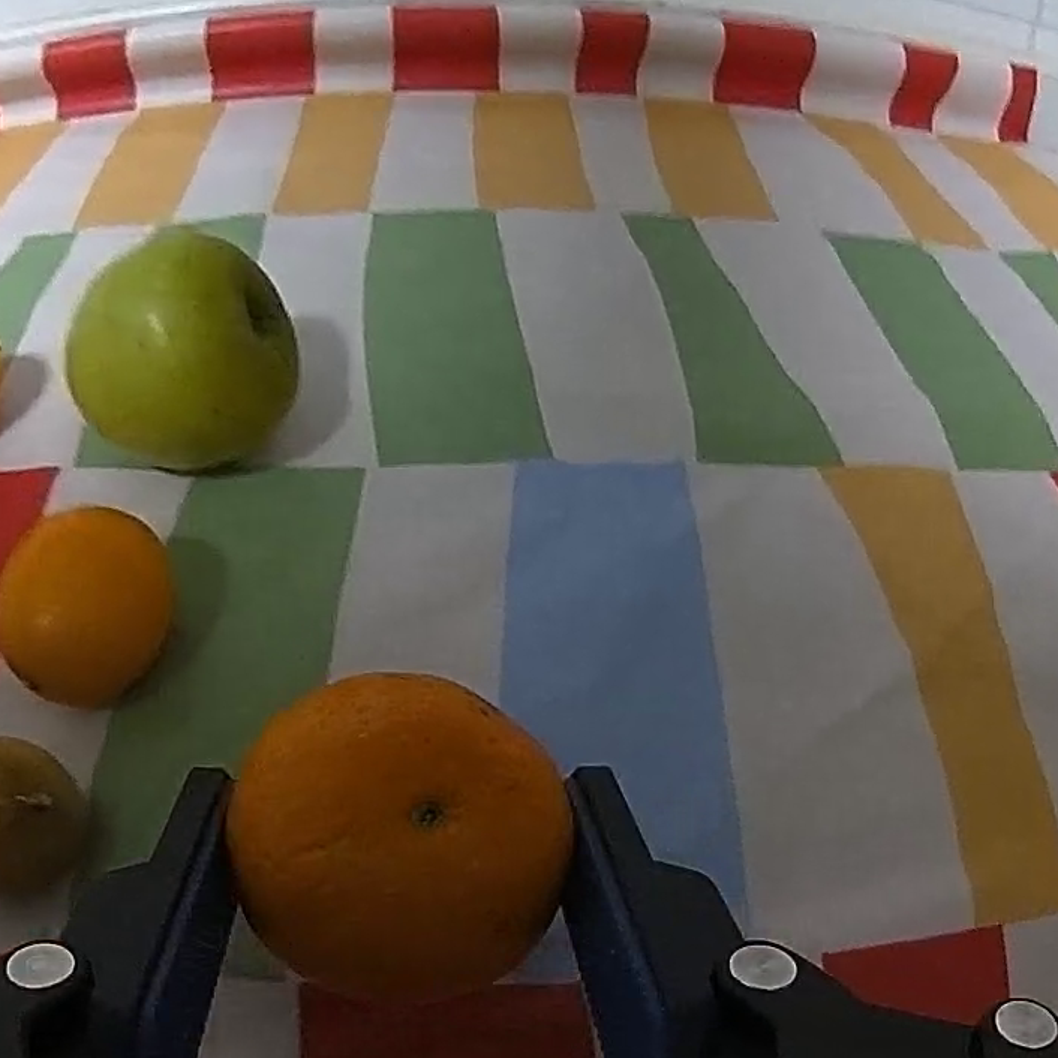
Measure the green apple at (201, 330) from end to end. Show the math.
Real span: about 4.6 cm
Edges: (117, 443), (253, 261)
Apparent span = sqrt((253 - 117)^2 + (443 - 261)^2) = 227 px
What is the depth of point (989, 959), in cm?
11.8
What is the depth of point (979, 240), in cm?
27.1
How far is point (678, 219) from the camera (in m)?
0.273
